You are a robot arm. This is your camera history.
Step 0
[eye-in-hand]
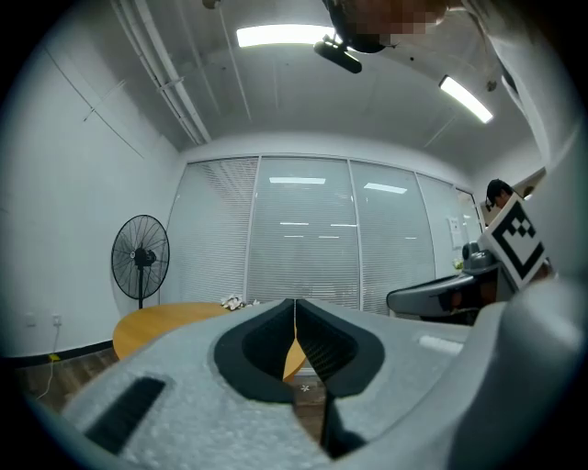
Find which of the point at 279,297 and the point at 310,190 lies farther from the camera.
The point at 310,190
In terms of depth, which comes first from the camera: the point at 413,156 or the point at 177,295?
The point at 177,295
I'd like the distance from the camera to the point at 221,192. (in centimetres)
144 centimetres
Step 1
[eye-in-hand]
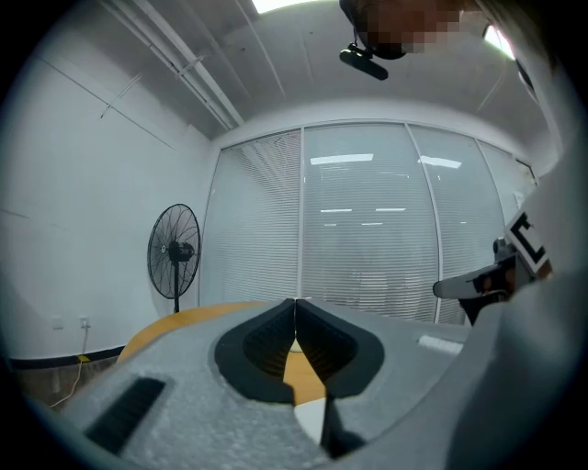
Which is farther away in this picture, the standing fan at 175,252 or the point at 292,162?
The point at 292,162
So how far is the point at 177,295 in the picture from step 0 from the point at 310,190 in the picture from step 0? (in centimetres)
184 centimetres
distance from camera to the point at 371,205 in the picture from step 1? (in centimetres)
97 centimetres
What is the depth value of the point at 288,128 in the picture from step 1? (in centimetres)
129 centimetres
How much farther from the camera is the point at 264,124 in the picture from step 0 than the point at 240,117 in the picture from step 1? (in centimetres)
28 centimetres
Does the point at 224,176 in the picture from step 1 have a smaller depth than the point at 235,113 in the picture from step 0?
Yes
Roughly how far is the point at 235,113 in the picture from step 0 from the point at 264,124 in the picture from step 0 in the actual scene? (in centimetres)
64 centimetres
